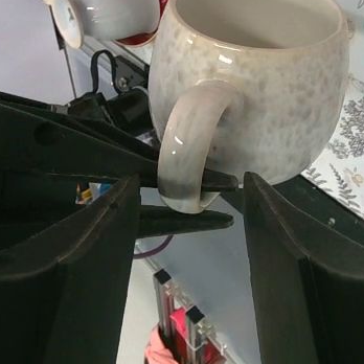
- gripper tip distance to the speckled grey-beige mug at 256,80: 4.5 centimeters
